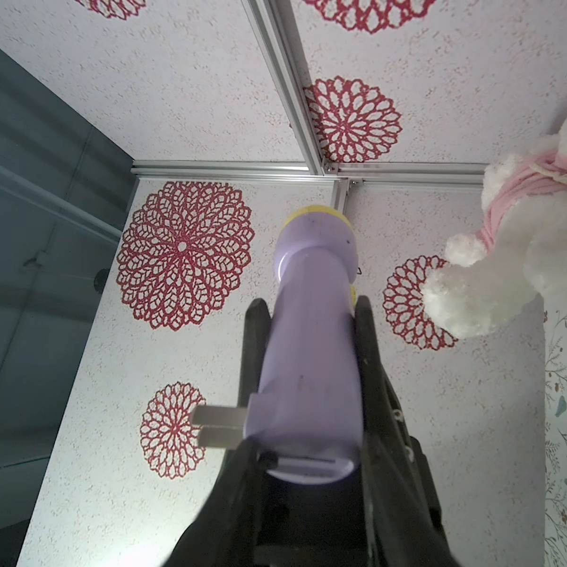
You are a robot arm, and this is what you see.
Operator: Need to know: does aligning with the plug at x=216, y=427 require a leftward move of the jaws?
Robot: Yes
